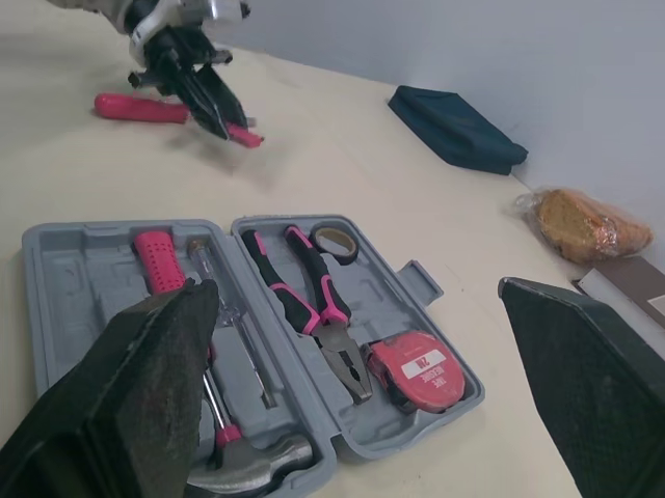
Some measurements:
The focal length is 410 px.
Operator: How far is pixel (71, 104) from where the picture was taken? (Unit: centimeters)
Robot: about 39.6 cm
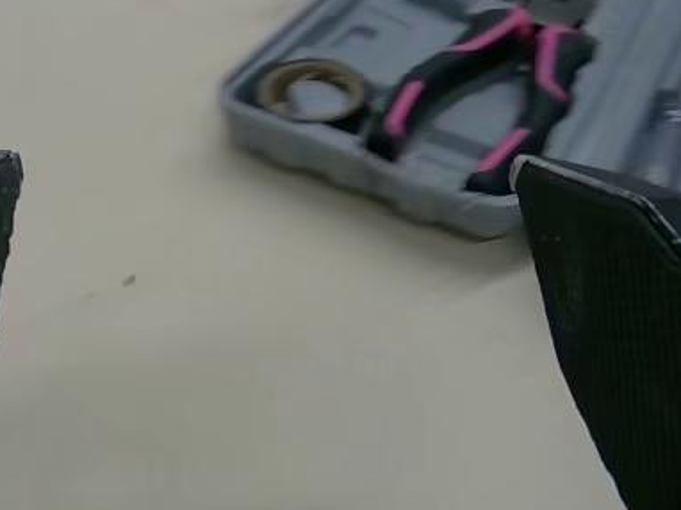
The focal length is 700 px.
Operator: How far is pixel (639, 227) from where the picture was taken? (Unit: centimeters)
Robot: about 7.5 cm
